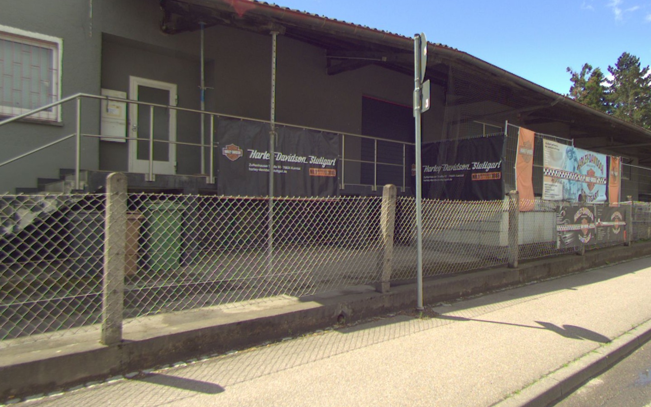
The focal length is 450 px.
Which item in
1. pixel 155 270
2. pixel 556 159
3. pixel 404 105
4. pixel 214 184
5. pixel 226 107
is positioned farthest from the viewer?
pixel 404 105

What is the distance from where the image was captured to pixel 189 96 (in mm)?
9811

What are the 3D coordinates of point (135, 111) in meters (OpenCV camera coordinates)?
(-3.76, -1.76, 9.13)

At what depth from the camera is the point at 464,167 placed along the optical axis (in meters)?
9.88

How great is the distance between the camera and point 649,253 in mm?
11699

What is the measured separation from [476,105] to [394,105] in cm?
397

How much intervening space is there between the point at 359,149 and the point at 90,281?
7624 millimetres

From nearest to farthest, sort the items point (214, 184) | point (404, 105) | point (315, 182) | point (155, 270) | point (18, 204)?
point (18, 204) < point (155, 270) < point (214, 184) < point (315, 182) < point (404, 105)

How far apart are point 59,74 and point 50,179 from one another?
1727 mm

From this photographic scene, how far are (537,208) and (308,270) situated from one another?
5.95 metres

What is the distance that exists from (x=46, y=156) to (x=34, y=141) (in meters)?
0.28

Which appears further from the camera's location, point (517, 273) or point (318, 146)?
point (318, 146)

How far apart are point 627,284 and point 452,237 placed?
11.9 feet

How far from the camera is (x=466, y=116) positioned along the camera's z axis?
1425 centimetres

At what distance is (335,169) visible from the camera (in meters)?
9.55

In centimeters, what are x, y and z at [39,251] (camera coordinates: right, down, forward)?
(-196, 32, 320)

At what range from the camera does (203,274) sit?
6879 millimetres

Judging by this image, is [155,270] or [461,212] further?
[461,212]

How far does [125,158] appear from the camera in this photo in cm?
901

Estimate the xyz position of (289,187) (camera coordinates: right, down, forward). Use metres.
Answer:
(-0.69, -0.31, 8.80)

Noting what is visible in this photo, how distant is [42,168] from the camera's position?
774 centimetres

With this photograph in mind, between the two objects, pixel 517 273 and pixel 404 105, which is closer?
pixel 517 273

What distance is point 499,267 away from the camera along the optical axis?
7257mm
